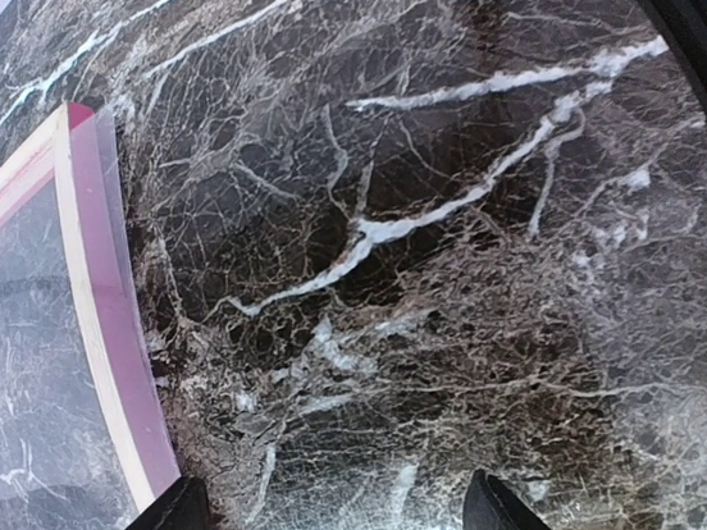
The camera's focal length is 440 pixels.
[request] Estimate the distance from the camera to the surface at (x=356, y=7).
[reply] Roughly 5.9 in.
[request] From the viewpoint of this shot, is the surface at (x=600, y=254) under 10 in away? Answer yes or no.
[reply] Yes.
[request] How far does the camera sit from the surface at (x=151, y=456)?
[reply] Roughly 6.3 in.
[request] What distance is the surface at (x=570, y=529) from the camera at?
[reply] Roughly 4.7 in.
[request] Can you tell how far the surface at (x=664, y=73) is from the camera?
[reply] Roughly 4.5 in.
